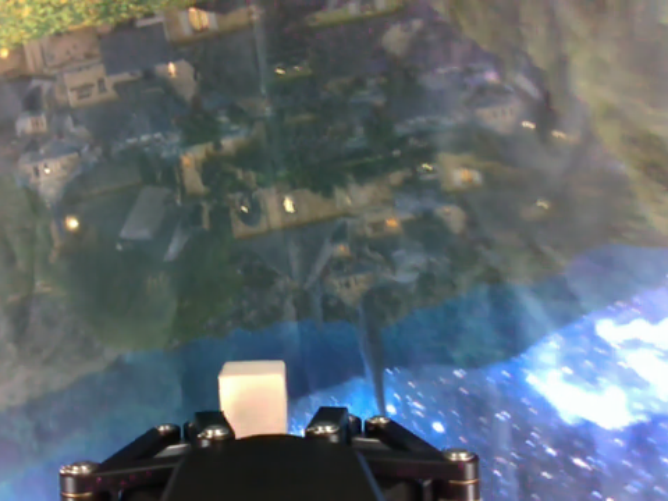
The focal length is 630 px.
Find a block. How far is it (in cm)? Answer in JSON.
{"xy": [251, 380], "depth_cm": 29.2}
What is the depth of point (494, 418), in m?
0.309
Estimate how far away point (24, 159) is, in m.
0.309
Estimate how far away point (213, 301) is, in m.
0.310
